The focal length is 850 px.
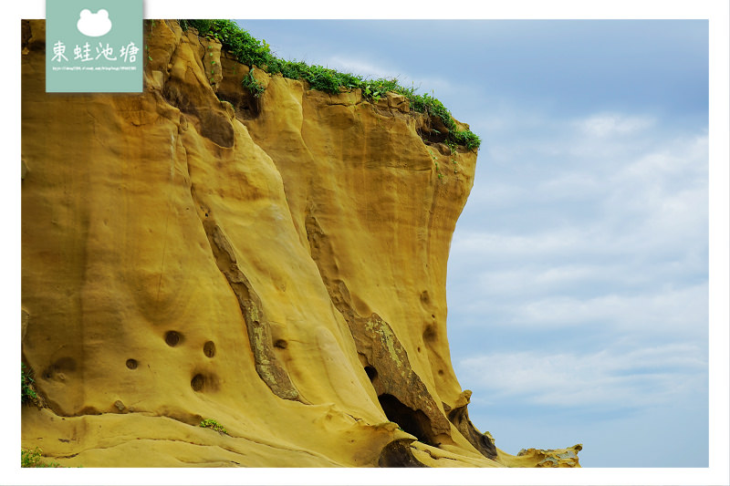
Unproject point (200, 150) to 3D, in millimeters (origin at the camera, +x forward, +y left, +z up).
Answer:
(13055, 2529, 1415)

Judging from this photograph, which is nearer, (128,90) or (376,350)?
(128,90)

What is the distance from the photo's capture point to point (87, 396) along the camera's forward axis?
35.1 feet

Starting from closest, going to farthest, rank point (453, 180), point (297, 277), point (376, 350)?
point (297, 277) → point (376, 350) → point (453, 180)

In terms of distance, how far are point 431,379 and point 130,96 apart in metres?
8.92

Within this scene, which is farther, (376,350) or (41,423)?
(376,350)

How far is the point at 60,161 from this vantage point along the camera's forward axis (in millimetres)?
11312

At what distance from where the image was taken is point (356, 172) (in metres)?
17.7

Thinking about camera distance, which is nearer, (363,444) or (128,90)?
(128,90)

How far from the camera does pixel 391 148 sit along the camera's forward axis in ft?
59.0

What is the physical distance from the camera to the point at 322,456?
10727 millimetres

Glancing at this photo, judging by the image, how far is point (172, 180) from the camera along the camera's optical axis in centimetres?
1202

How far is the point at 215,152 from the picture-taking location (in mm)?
13359

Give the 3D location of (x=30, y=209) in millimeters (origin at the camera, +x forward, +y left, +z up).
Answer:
(11078, 4358, 440)

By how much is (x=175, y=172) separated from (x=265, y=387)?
330 cm

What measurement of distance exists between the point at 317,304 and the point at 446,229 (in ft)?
21.0

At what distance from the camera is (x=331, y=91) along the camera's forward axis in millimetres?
17578

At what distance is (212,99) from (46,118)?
300 centimetres

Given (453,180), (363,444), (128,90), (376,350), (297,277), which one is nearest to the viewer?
(128,90)

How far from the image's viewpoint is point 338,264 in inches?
653

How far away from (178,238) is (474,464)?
20.3ft

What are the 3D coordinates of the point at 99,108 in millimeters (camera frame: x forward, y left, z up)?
(11562, 3606, 1825)

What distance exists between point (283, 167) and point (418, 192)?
3.52m
